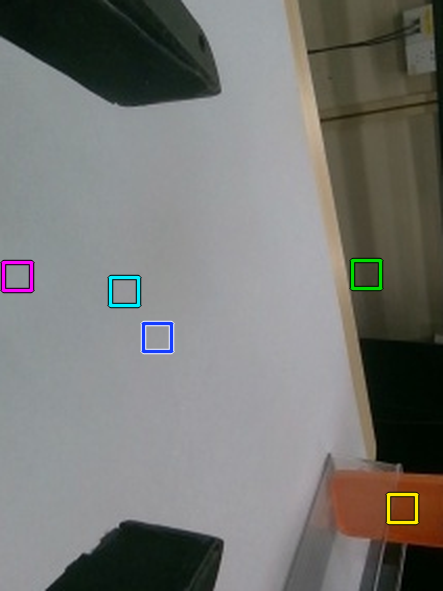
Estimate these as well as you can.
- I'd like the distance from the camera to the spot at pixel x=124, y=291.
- ~0.221 m
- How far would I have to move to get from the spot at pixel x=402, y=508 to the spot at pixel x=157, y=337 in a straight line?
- ~0.357 m
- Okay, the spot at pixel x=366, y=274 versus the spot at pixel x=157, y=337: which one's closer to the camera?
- The spot at pixel x=157, y=337
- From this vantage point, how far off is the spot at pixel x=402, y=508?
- ~0.458 m
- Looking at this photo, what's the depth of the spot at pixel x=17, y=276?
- ~0.173 m
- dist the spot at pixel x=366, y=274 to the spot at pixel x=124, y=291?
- ~1.643 m
